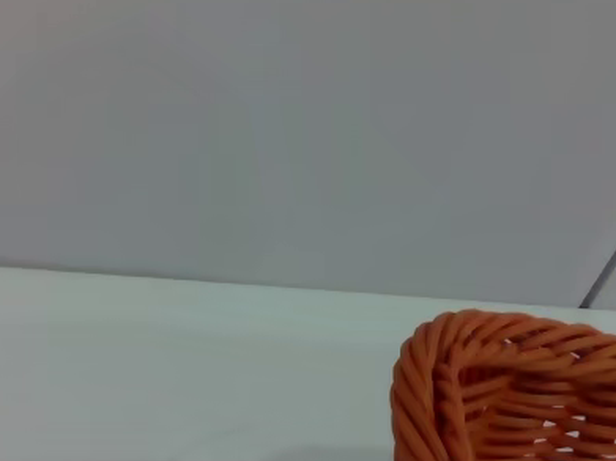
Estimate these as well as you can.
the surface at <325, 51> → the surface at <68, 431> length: 0.170 m
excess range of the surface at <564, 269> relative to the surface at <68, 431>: 0.116 m
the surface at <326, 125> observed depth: 0.384 m
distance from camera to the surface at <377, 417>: 0.396 m
